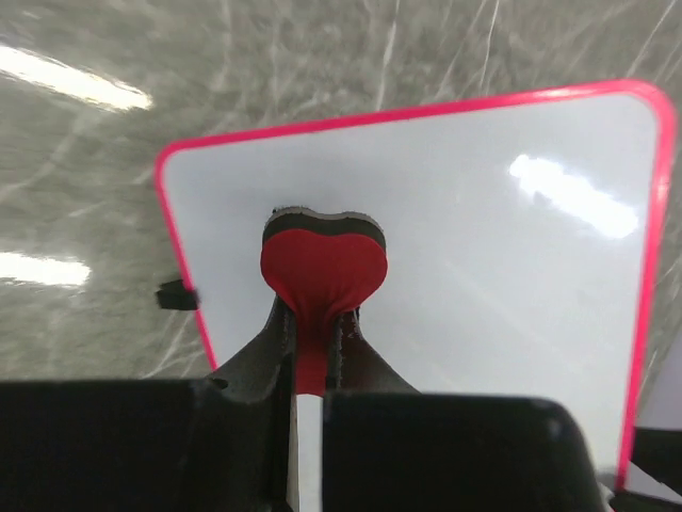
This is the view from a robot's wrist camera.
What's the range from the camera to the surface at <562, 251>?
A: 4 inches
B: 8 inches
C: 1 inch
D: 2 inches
B
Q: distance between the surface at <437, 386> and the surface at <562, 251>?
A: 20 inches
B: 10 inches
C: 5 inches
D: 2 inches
C
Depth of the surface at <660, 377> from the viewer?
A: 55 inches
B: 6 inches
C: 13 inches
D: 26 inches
D
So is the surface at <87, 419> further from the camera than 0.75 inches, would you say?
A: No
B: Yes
B
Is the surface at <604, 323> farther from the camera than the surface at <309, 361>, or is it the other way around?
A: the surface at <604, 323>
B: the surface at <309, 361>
A
